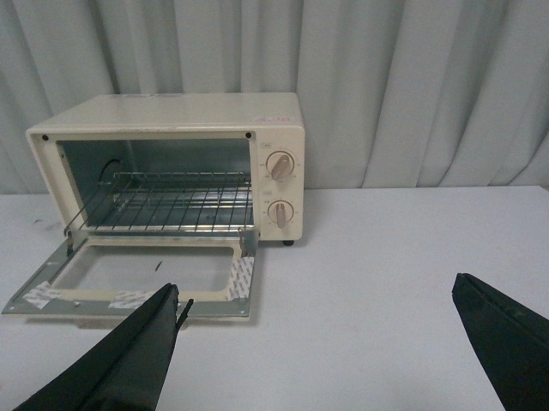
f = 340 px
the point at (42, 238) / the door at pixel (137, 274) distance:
0.198 meters
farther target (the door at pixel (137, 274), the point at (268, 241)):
the point at (268, 241)
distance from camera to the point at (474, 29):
0.549 meters
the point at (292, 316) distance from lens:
0.417 meters
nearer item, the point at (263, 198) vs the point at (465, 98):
the point at (263, 198)
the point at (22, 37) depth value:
0.533 meters
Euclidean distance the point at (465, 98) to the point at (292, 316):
0.505 meters
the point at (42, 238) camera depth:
0.540 meters
